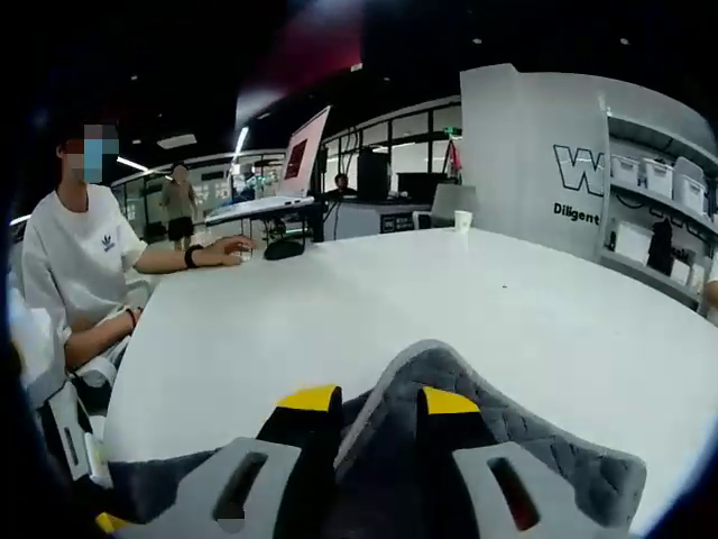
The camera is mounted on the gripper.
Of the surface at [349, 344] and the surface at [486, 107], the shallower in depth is the surface at [349, 344].
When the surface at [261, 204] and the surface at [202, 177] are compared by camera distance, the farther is the surface at [202, 177].
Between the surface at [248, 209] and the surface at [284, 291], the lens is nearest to the surface at [284, 291].
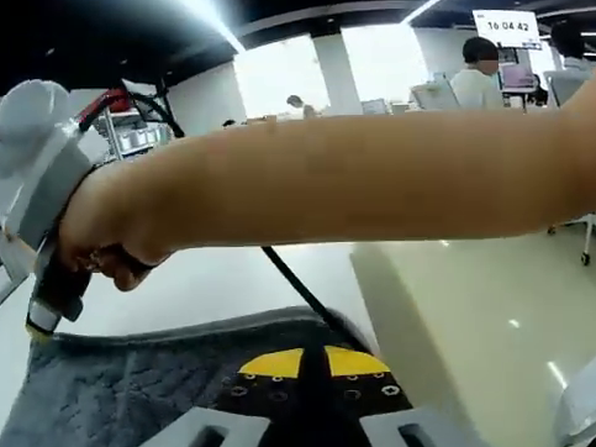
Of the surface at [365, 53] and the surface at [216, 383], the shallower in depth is the surface at [216, 383].
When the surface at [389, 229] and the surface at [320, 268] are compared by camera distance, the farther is the surface at [320, 268].
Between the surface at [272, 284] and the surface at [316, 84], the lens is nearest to the surface at [272, 284].
